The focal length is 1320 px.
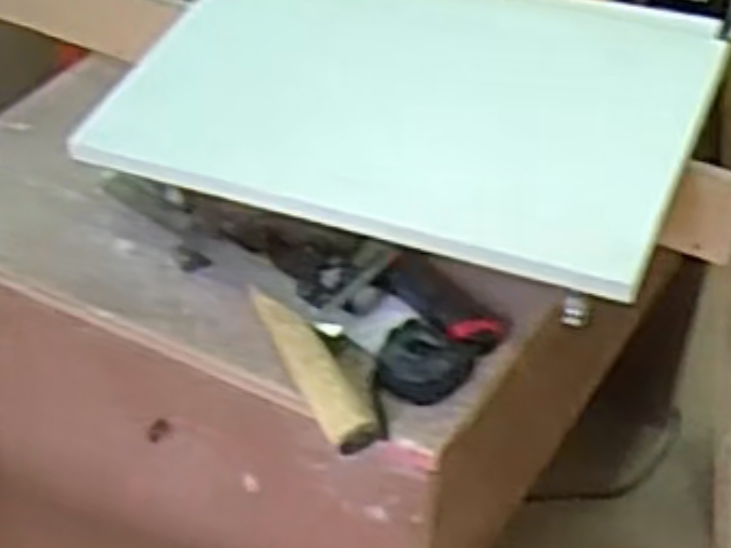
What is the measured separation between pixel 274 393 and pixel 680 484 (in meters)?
1.000

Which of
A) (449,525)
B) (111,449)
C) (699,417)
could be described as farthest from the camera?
(699,417)

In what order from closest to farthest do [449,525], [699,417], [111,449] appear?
[449,525], [111,449], [699,417]

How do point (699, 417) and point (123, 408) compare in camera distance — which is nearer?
point (123, 408)

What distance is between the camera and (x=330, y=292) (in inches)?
42.95

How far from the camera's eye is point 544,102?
1151mm

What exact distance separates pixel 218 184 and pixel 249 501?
11.06 inches

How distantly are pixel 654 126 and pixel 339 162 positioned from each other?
0.869ft

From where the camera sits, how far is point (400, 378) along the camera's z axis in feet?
3.378

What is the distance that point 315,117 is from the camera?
116.7cm

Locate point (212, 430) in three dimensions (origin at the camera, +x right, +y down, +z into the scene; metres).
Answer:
(-0.133, 0.136, 1.141)

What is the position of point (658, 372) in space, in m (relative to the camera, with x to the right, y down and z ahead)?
(0.423, 0.142, 1.898)

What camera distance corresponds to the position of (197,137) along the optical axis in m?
1.166

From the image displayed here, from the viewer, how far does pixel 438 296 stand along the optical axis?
1.126 meters

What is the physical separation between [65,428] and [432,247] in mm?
411

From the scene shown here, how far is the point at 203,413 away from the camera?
3.714ft

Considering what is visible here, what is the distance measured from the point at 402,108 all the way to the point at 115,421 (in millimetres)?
382

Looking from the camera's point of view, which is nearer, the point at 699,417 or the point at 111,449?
the point at 111,449

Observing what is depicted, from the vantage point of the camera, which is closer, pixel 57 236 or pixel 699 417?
pixel 57 236

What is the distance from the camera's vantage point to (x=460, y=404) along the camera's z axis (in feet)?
3.400

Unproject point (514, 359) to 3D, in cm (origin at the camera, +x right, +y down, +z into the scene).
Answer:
(12.3, 7.1, 109.2)

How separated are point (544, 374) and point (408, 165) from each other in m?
0.218

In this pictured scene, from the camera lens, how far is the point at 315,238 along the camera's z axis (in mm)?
1117
